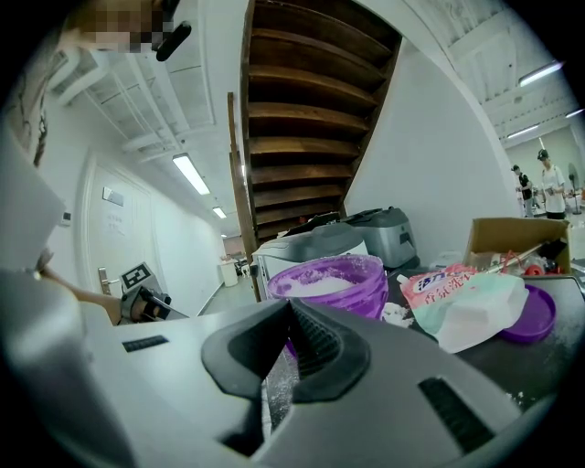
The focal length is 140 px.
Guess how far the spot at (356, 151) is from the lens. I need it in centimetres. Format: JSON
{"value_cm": 133.2}
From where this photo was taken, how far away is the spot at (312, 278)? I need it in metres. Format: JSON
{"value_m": 0.272}
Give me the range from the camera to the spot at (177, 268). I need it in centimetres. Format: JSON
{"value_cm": 180.9}
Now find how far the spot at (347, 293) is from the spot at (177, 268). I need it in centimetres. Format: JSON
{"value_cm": 260.8}
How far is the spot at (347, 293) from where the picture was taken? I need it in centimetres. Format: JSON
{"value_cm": 11.8}
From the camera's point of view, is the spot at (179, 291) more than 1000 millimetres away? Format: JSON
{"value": true}
